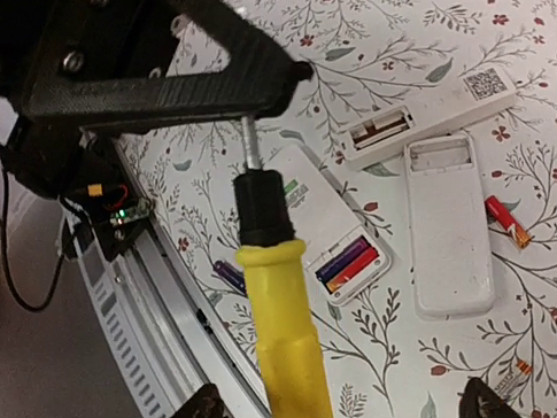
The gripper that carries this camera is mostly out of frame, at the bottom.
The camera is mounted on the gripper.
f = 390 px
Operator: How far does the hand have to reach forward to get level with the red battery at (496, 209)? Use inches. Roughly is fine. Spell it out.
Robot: seven inches
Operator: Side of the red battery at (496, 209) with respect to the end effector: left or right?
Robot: right
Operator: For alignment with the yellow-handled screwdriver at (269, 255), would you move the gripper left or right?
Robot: left
